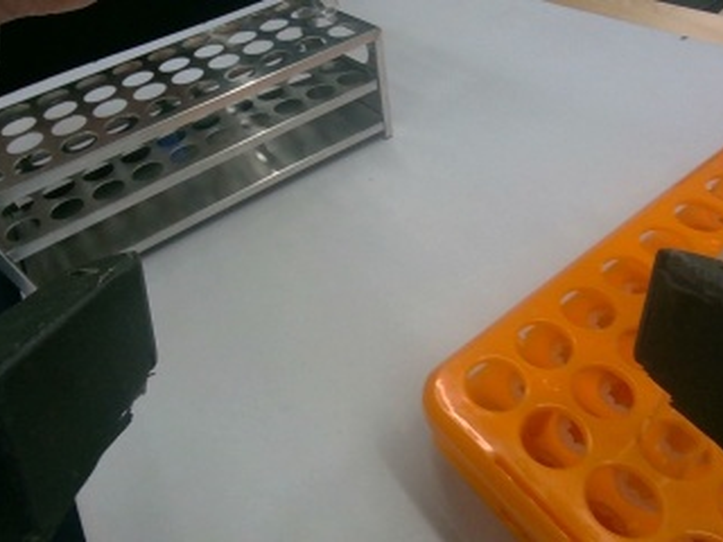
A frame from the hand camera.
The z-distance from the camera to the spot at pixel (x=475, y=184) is 29.6 cm.
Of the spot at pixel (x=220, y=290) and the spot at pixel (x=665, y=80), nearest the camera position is the spot at pixel (x=220, y=290).
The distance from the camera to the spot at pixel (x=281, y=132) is 29.3 cm.
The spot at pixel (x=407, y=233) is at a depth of 27.5 cm.
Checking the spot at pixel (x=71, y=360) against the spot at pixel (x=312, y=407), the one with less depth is the spot at pixel (x=71, y=360).
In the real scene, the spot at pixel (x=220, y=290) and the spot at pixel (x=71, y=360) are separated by 20.1 cm, point to point.
